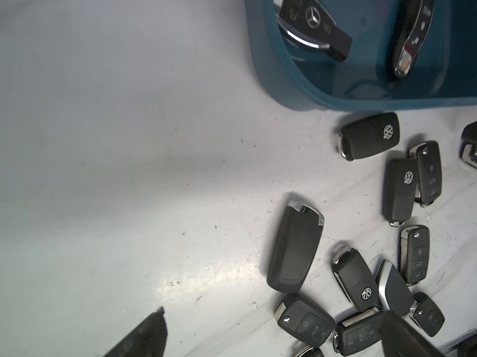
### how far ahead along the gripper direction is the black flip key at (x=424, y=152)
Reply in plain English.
The axial distance from the jaws to the black flip key at (x=424, y=152) is 16.8 centimetres.

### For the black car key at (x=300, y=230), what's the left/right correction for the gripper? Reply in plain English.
Measured sideways from the fingers, the position of the black car key at (x=300, y=230) is 3.2 centimetres to the right.

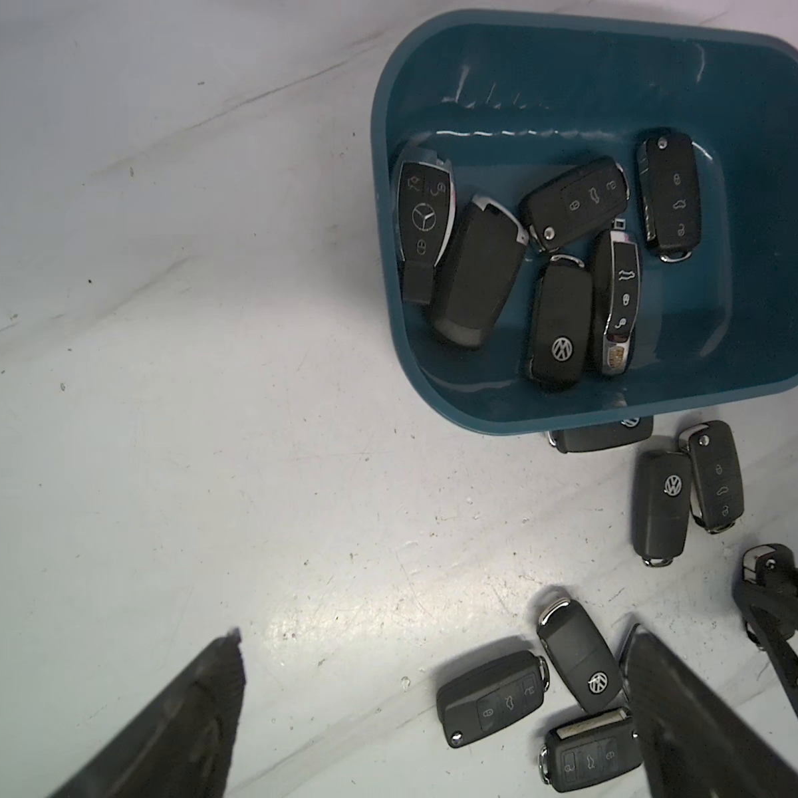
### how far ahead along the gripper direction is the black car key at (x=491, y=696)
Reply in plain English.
The axial distance from the jaws to the black car key at (x=491, y=696) is 9.2 centimetres.

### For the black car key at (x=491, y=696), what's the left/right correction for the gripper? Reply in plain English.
Measured sideways from the fingers, the position of the black car key at (x=491, y=696) is 4.3 centimetres to the right.

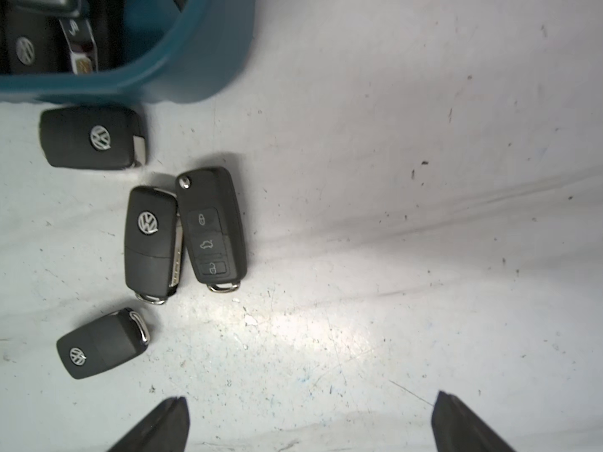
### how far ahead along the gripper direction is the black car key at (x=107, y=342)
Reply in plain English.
The axial distance from the jaws to the black car key at (x=107, y=342) is 8.0 centimetres.

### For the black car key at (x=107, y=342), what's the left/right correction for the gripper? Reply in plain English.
Measured sideways from the fingers, the position of the black car key at (x=107, y=342) is 13.8 centimetres to the left.

